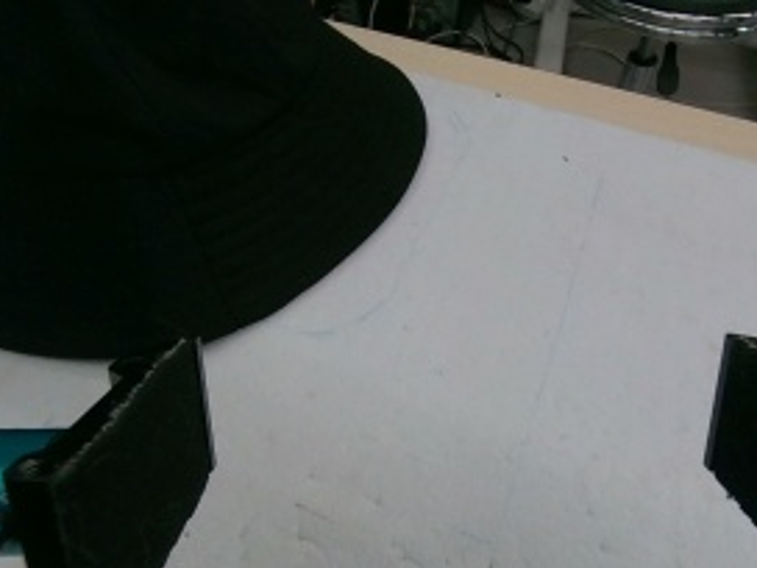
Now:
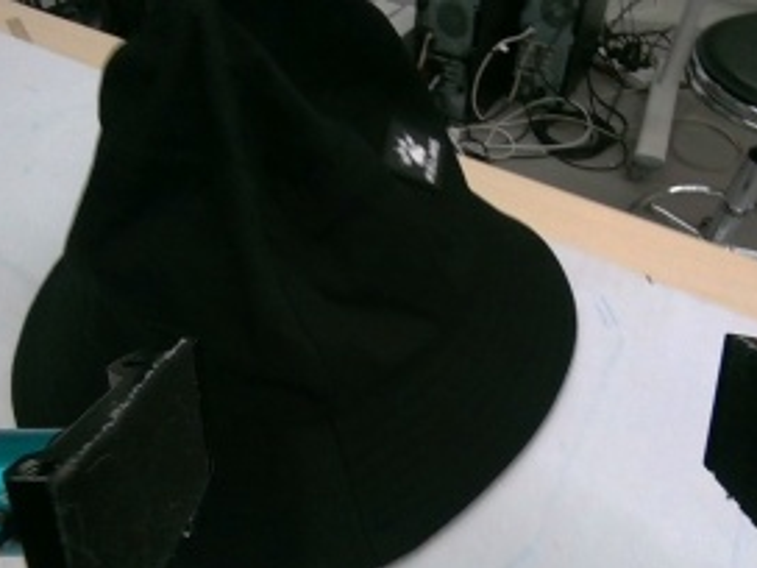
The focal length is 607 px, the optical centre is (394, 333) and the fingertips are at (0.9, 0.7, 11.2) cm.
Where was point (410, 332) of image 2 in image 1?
[249, 105]
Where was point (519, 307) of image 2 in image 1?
[365, 104]
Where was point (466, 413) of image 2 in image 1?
[314, 190]
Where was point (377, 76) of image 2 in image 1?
out of view
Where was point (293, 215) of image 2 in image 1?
out of view
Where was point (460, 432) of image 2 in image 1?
[310, 207]
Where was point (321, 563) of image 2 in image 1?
[179, 319]
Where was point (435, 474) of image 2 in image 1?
[287, 243]
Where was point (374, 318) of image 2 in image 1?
[210, 88]
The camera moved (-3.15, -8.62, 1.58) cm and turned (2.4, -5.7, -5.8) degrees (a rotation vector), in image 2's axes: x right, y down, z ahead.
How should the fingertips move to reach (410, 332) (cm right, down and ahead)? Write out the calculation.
Same point in image 1: (249, 105)
Lens distortion: small
Corrected for the turn = (249, 105) rotated by (-2.4, 5.7, 5.8) degrees = (335, 127)
Parallax in y = 127 - 332 = -205 px
Pixels from centre = 127 - 333 = -206 px
Depth = (focal length * move down - pixels from centre * move ahead) / parallax = (607 * (-8.62) - (-206) * 1.58) / (-205) = (-5232.34 - (-325.48)) / (-205) = -4906.86 / (-205) = 23.9 cm
Right of the camera = (x - centre x) * depth / focal length = (410 - 394) * 23.9 / 607 = 0.6 cm
Down from the camera = (y - centre y) * depth / focal length = (332 - 333) * 23.9 / 607 = 0.0 cm
From the fingertips = (right, down, depth) - fingertips = (0.6, 0.0, 23.9) - (0.9, 0.7, 11.2) = (-0.3, -0.7, 12.7) cm
If I closed now, would that point be between the fingertips? no
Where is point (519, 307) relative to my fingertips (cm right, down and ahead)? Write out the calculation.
Same point in image 1: (365, 104)
Lens distortion: small
Corrected for the turn = (365, 104) rotated by (-2.4, 5.7, 5.8) degrees = (447, 133)
Parallax in y = 133 - 307 = -174 px
Pixels from centre = 133 - 333 = -200 px
Depth = (focal length * move down - pixels from centre * move ahead) / parallax = (607 * (-8.62) - (-200) * 1.58) / (-174) = (-5232.34 - (-316)) / (-174) = -4916.34 / (-174) = 28.3 cm
Right of the camera = (x - centre x) * depth / focal length = (519 - 394) * 28.3 / 607 = 5.8 cm
Down from the camera = (y - centre y) * depth / focal length = (307 - 333) * 28.3 / 607 = -1.2 cm
From the fingertips = (right, down, depth) - fingertips = (5.8, -1.2, 28.3) - (0.9, 0.7, 11.2) = (4.9, -1.9, 17.1) cm
If I closed now, would that point be between the fingertips? no
